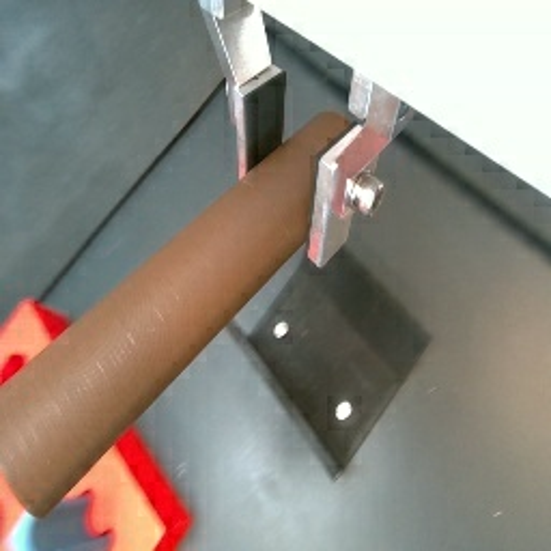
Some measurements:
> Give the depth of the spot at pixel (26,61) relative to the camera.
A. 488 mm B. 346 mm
B
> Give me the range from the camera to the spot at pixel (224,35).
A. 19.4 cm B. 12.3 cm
B
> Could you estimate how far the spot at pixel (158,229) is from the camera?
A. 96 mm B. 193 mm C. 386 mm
C
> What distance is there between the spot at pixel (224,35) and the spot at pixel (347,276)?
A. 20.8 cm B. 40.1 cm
A
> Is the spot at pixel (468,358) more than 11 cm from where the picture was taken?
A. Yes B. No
A
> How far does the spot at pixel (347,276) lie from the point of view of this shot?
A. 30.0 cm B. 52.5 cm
A
